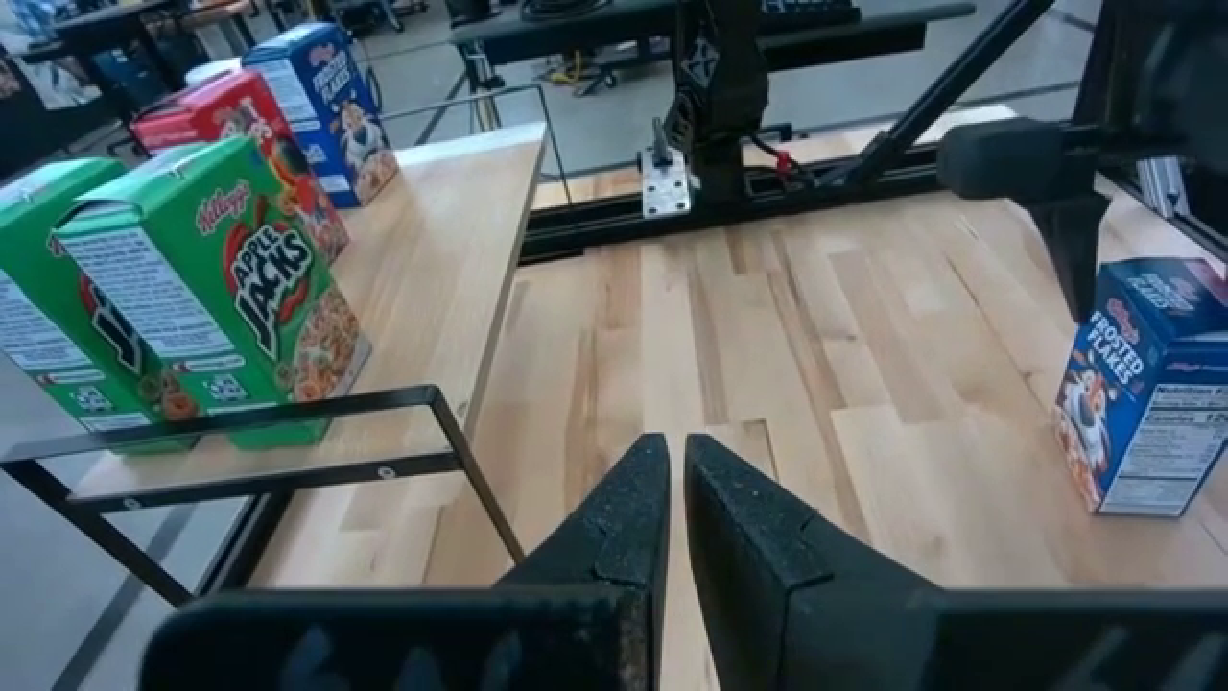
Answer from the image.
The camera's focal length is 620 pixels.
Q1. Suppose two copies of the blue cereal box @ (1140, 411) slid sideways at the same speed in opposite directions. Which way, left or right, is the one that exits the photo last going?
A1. left

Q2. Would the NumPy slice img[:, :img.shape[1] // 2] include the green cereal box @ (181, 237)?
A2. yes

